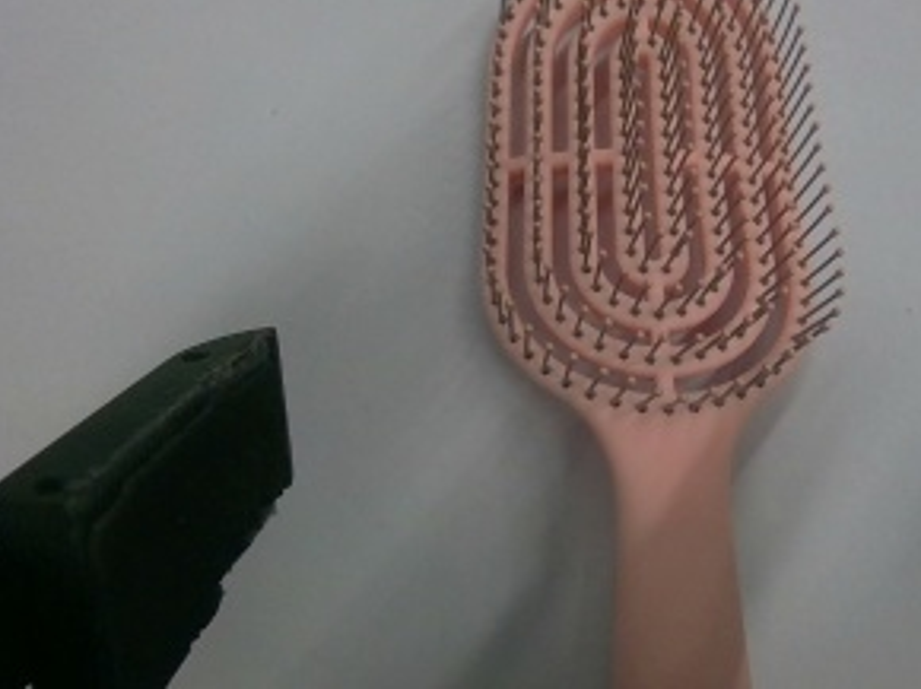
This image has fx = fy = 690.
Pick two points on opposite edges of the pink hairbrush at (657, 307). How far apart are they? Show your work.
True size ≈ 8.0 cm
Edge pixels: (490, 307), (836, 307)
Apparent size = 836 − 490 = 346 px
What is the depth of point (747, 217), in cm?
15.0
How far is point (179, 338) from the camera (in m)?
0.153
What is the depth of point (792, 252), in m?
0.151
